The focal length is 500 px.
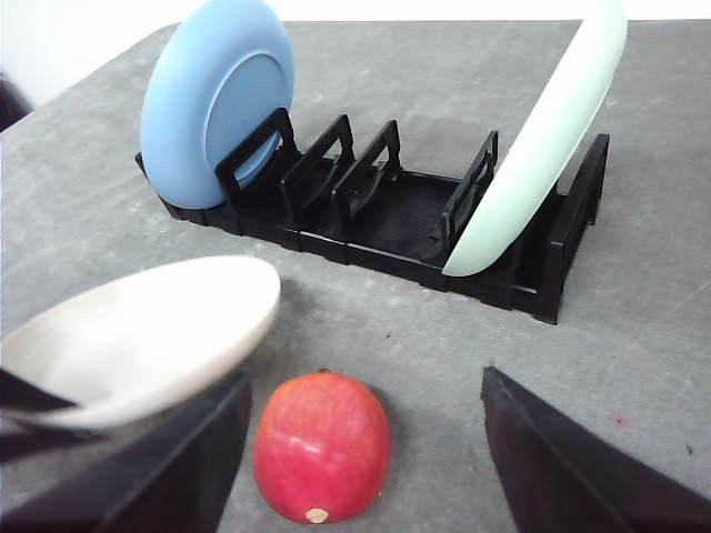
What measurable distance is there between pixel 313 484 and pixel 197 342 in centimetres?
15.6

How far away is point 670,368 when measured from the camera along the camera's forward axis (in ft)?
1.029

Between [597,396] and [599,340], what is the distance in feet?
0.139

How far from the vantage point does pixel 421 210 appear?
45.1 cm

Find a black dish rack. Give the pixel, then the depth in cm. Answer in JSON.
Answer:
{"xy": [389, 211], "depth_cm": 45.9}

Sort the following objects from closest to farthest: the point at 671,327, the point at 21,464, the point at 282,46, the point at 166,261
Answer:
the point at 671,327 < the point at 21,464 < the point at 282,46 < the point at 166,261

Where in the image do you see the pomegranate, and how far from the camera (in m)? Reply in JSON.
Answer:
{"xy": [323, 446], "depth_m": 0.253}

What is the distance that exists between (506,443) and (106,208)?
58.5cm

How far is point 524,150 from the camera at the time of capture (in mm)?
244

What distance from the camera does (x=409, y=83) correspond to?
2.045ft

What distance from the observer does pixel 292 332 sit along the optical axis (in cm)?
39.8

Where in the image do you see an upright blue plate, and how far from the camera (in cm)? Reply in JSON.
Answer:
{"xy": [218, 99], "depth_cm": 40.3}

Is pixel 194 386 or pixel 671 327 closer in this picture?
pixel 194 386

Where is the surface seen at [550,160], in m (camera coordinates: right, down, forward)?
(0.092, -0.052, 0.252)

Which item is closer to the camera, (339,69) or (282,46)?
(282,46)

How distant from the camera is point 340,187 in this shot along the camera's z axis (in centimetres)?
38.5

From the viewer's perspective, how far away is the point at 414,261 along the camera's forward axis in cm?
38.9

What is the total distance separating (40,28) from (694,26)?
121.6 cm

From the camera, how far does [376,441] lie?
269 millimetres

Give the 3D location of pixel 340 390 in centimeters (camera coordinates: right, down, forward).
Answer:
(-1.4, 6.9, 27.6)

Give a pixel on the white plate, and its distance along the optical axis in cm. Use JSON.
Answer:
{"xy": [133, 332], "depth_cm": 38.4}
